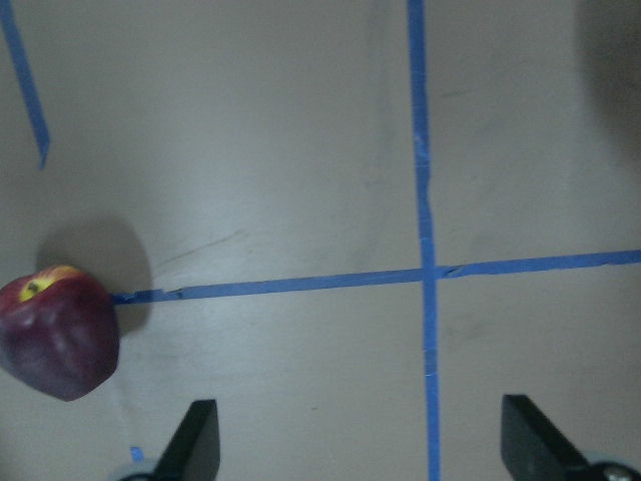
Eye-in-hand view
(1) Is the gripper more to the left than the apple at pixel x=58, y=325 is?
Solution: No.
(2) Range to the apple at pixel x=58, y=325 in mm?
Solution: 280
